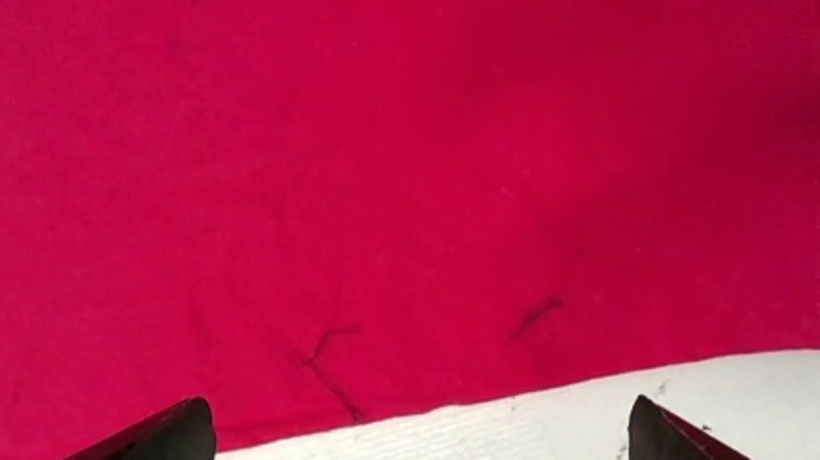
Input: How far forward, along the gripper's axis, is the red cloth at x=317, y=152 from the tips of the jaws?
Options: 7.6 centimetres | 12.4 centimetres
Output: 12.4 centimetres
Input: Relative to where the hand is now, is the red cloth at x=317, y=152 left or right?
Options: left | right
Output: left
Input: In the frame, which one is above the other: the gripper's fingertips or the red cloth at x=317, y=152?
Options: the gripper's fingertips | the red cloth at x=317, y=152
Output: the red cloth at x=317, y=152
